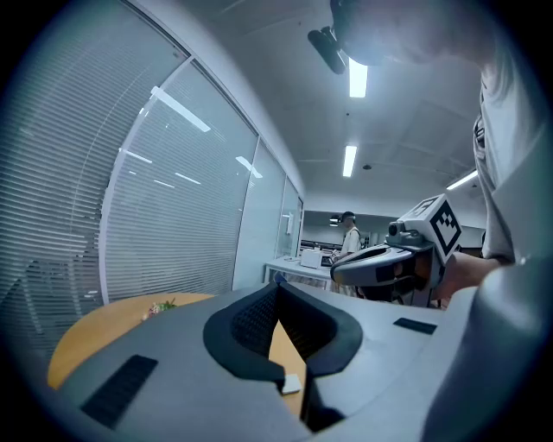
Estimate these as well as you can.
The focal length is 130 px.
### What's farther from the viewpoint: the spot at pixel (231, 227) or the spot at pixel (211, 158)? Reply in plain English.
The spot at pixel (231, 227) is the more distant one.

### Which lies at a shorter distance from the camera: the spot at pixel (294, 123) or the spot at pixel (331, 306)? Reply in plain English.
The spot at pixel (331, 306) is closer to the camera.

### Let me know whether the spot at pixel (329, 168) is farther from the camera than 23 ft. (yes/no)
no

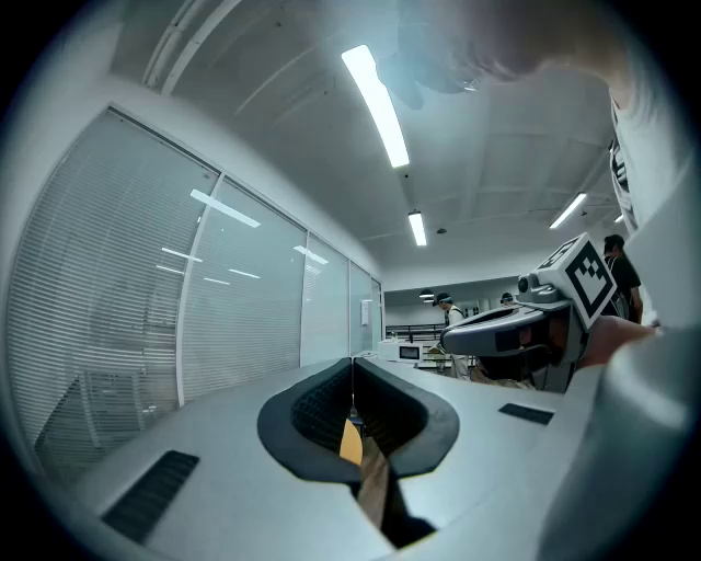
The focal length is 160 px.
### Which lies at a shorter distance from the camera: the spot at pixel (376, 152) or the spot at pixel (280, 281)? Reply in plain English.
The spot at pixel (280, 281) is closer to the camera.

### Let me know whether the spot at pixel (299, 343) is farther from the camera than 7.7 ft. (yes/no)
no

